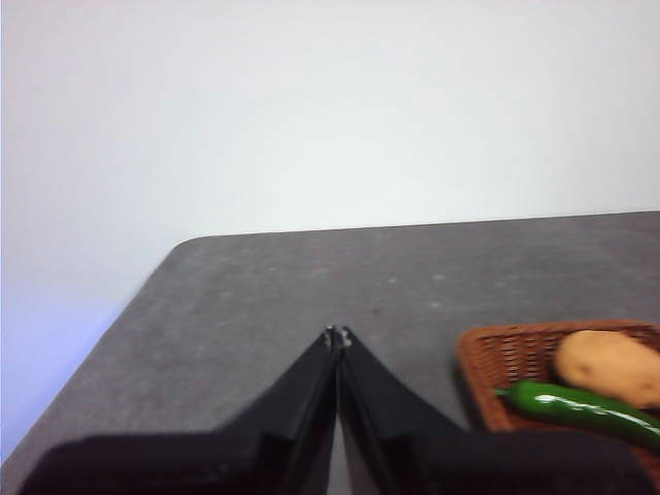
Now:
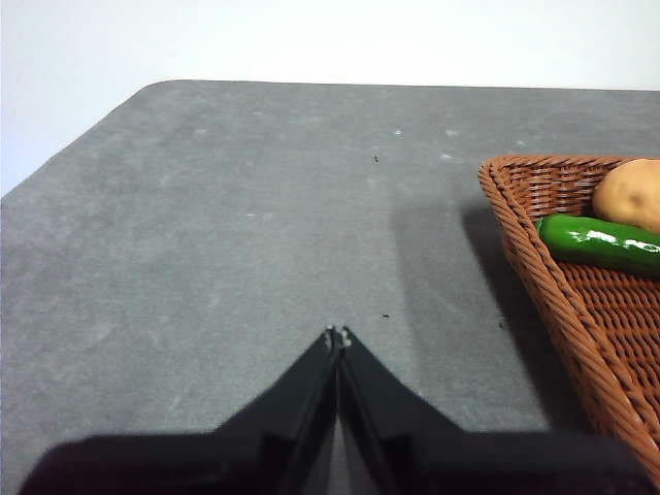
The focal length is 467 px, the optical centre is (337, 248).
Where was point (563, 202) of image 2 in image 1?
[532, 363]
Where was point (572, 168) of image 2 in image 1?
[536, 335]
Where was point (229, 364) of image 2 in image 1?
out of view
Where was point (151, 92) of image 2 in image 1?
[180, 253]
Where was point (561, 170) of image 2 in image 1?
[527, 338]
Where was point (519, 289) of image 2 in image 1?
hidden
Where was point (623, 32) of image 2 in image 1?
[580, 170]
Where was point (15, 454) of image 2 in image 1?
out of view
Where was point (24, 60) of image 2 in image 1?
[70, 232]
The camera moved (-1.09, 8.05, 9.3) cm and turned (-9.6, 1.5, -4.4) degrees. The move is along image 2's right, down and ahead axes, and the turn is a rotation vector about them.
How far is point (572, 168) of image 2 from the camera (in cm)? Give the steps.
Same point in image 1: (536, 335)
Lens distortion: small
Without the rotation = (536, 335) rotated by (9.6, -1.5, 4.4) degrees = (514, 269)
Parallax in y = 269 - 168 = 101 px
Pixels from centre = 269 - 248 = 21 px
Depth = (focal length * move down - pixels from centre * move ahead) / parallax = (467 * 8.05 - 21 * 9.3) / 101 = (3759.35 - 195.3) / 101 = 3564.05 / 101 = 35.3 cm
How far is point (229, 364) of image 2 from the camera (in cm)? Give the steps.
Same point in image 1: out of view, so can't triangulate
Estimated depth ~ 26.7 cm
